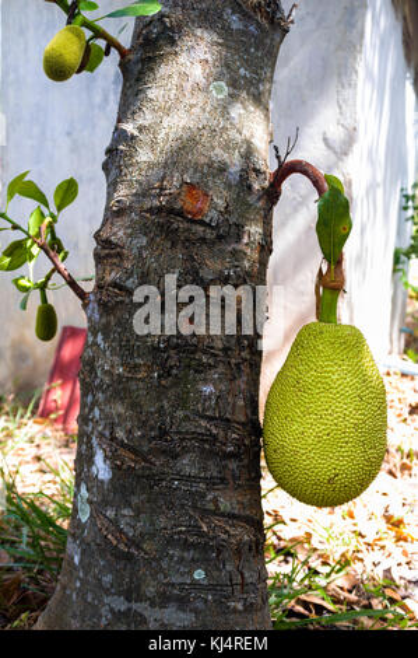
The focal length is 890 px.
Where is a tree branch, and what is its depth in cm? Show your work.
Location: (60, 268)
Edges: (32, 235), (85, 301)
Span in the image = sqrt((85 - 32)^2 + (301 - 235)^2) = 85 px
Physical span: about 15.1 cm
Distance from the camera = focal length * physical span / span in the image = 890 * 15.1 / 85 = 158.1 cm
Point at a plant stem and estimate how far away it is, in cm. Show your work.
Location: (297, 170)
Edges: (271, 178), (323, 175)
Span in the image = sqrt((323 - 271)^2 + (178 - 175)^2) = 52 px
Physical span: about 8.5 cm
Distance from the camera = focal length * physical span / span in the image = 890 * 8.5 / 52 = 145.5 cm
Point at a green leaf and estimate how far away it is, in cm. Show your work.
Location: (333, 223)
Edges: (332, 268), (334, 186)
Span in the image = sqrt((334 - 332)^2 + (268 - 186)^2) = 82 px
Physical span: about 12.6 cm
Distance from the camera = focal length * physical span / span in the image = 890 * 12.6 / 82 = 136.8 cm
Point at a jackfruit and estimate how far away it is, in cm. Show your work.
Location: (326, 416)
Edges: (319, 506), (333, 324)
Span in the image = sqrt((333 - 319)^2 + (506 - 324)^2) = 183 px
Physical span: about 28.8 cm
Distance from the camera = focal length * physical span / span in the image = 890 * 28.8 / 183 = 140.1 cm
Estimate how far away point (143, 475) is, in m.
1.424
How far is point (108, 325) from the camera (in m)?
1.477
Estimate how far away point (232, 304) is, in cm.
145.4
